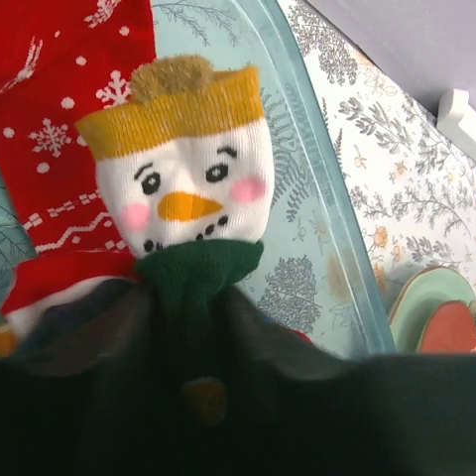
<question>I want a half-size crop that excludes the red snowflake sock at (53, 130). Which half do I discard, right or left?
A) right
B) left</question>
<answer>B</answer>
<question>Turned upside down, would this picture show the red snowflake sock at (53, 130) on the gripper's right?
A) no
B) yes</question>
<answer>B</answer>
